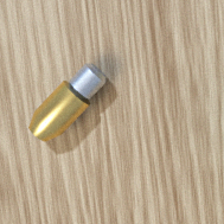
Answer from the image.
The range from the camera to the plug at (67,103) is 23.1 centimetres.
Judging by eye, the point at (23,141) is 25.2 centimetres from the camera.
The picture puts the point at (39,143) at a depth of 25.1 centimetres.
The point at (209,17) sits 23.4 centimetres from the camera.
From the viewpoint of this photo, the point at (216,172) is 23.9 centimetres away.
